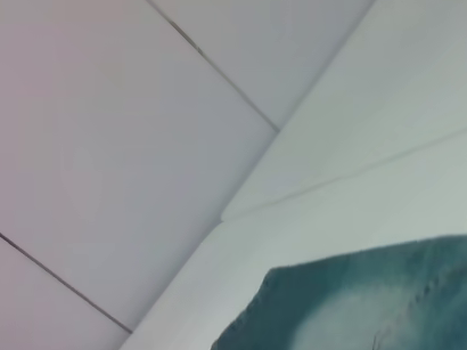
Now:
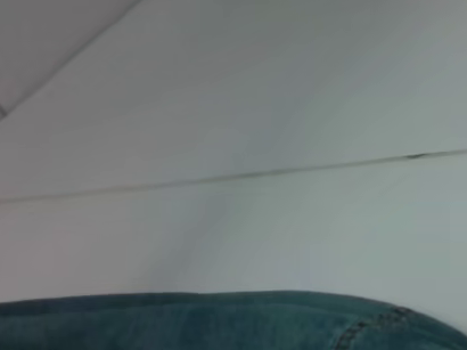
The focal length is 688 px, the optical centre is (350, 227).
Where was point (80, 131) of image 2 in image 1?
[346, 124]
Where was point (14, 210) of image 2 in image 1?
[309, 196]
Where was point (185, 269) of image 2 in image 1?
[466, 201]
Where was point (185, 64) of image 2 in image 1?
[423, 45]
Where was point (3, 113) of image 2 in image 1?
[277, 129]
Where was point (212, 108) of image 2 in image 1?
[458, 72]
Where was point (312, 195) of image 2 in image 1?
out of view
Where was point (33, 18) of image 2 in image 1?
[288, 44]
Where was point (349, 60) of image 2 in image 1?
out of view
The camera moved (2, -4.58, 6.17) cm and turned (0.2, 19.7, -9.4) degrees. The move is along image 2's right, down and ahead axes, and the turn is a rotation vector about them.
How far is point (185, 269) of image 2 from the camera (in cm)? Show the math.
Same point in image 1: (466, 201)
Lens distortion: small
Without the rotation = (466, 201) rotated by (-0.2, -19.7, 9.4) degrees = (231, 203)
Shift in y = 203 - 269 = -66 px
Pixels from centre = 203 - 227 = -24 px
Depth = (focal length * move down - pixels from centre * move ahead) / shift = (688 * (-4.58) - (-24) * 6.17) / (-66) = (-3151.04 - (-148.08)) / (-66) = -3002.96 / (-66) = 45.5 cm
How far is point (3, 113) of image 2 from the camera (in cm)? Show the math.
Same point in image 1: (277, 129)
Lens distortion: too large to triangulate
Estimated depth ~ 94.6 cm
